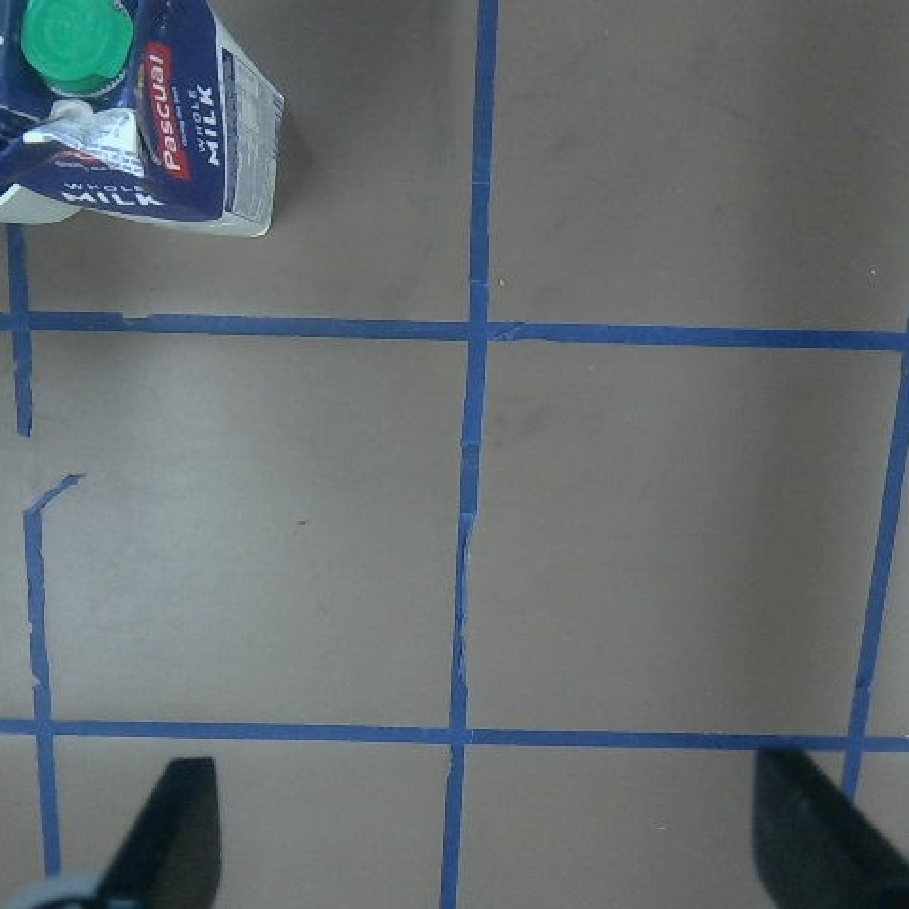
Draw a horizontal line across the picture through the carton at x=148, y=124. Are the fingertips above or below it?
below

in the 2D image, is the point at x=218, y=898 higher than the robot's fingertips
no

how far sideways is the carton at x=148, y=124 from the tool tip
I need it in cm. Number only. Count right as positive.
-9.6

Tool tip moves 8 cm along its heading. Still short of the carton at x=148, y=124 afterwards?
yes

